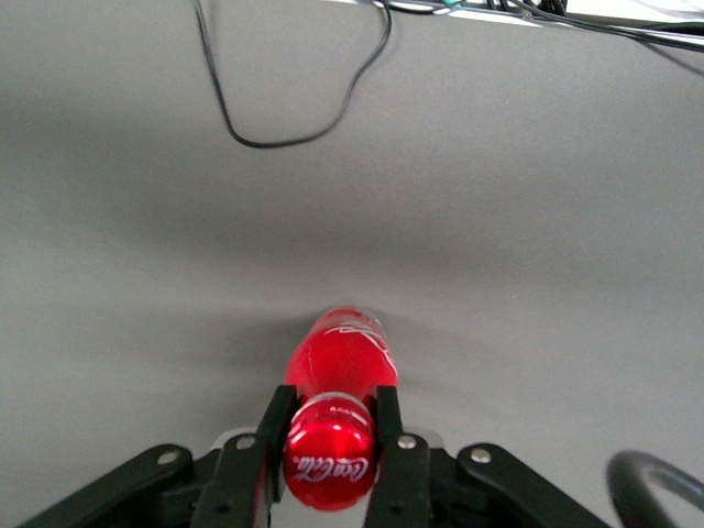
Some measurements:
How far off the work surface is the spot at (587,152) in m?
0.000 m.

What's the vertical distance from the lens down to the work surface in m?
0.310 m.

